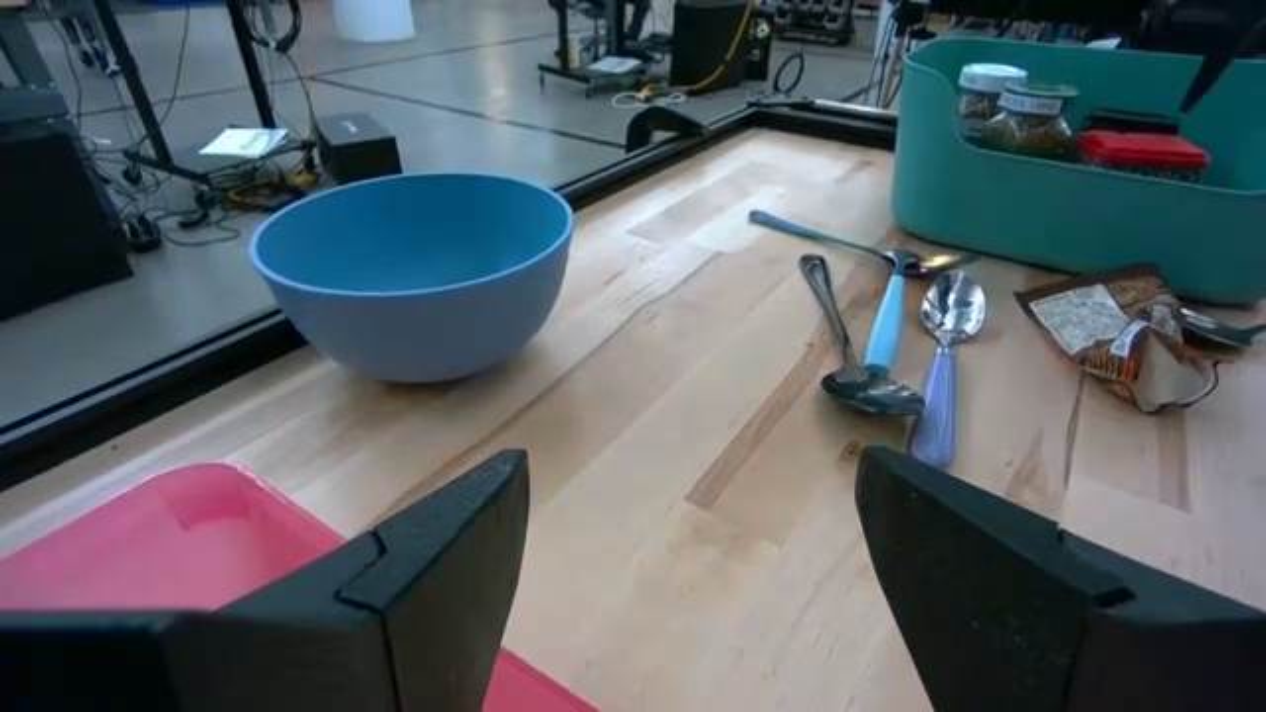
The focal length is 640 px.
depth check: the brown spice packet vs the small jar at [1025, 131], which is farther The small jar, by depth.
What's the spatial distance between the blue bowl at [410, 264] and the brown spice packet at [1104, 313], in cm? About 40.0cm.
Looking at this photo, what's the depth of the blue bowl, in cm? I'd estimate 37.4cm.
